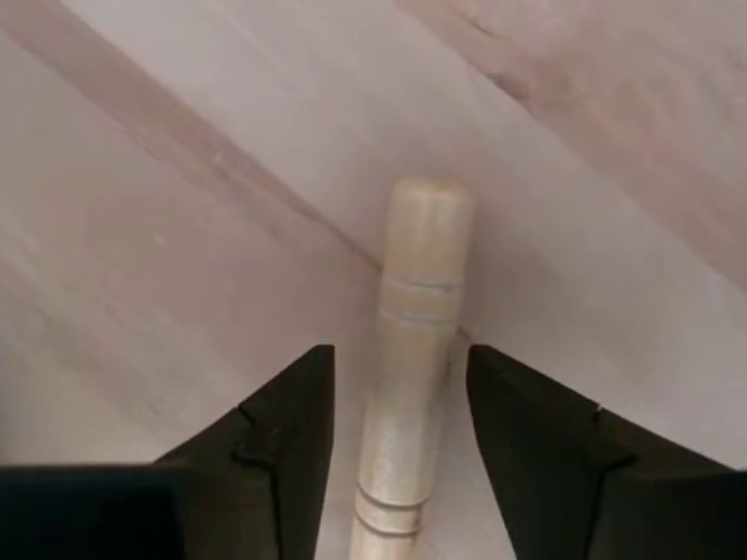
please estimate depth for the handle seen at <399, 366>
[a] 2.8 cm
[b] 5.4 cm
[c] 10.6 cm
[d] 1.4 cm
c

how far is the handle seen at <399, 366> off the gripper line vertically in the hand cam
up: 0.3 cm

